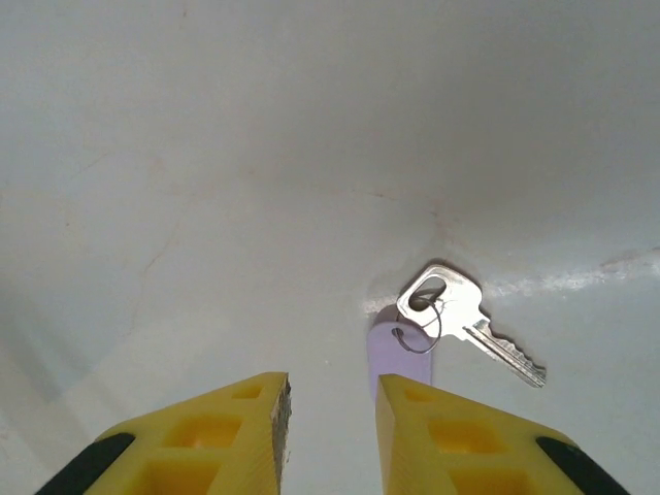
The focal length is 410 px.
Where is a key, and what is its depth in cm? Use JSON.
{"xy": [464, 322], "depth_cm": 12.9}
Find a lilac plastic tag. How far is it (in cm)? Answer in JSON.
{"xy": [388, 358], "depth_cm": 14.7}
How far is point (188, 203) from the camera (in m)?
0.15
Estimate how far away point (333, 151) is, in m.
0.12
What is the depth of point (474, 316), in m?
0.13
